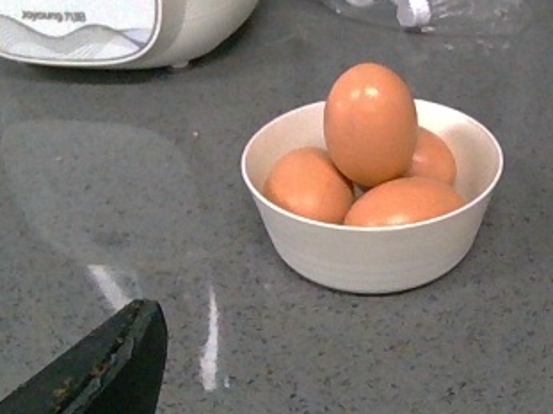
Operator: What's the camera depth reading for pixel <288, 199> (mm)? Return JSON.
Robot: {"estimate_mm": 315}
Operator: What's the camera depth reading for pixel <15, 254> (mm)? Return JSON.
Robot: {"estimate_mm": 360}
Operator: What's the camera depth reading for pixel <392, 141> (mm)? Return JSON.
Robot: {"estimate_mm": 299}
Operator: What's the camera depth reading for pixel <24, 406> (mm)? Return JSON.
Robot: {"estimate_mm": 83}
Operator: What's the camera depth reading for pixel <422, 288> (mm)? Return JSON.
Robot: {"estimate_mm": 311}
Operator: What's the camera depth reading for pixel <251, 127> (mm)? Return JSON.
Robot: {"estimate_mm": 452}
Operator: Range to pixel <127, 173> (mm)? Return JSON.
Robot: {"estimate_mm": 416}
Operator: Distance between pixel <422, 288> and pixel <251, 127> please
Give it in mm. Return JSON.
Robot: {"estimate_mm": 184}
